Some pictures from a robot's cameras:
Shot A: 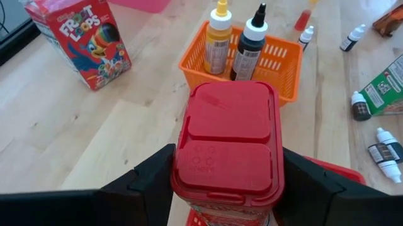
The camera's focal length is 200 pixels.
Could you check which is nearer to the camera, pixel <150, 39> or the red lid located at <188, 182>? red lid located at <188, 182>
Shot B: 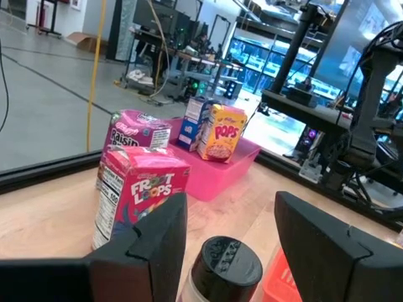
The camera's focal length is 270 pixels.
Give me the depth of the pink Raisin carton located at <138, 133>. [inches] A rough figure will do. 13
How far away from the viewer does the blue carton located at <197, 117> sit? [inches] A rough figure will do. 24
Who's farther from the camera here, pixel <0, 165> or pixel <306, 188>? pixel <0, 165>
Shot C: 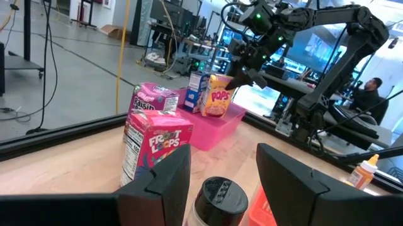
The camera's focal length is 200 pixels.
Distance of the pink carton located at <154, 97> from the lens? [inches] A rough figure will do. 13
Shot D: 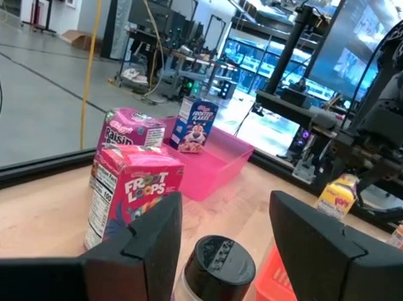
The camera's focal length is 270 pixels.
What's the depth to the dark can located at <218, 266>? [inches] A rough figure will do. 6
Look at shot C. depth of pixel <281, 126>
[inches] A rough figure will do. 29
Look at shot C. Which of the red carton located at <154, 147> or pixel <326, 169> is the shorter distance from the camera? red carton located at <154, 147>
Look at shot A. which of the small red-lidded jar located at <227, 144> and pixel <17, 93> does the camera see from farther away pixel <17, 93>
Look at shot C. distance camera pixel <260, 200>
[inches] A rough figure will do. 10
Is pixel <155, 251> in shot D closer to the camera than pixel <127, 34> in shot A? yep
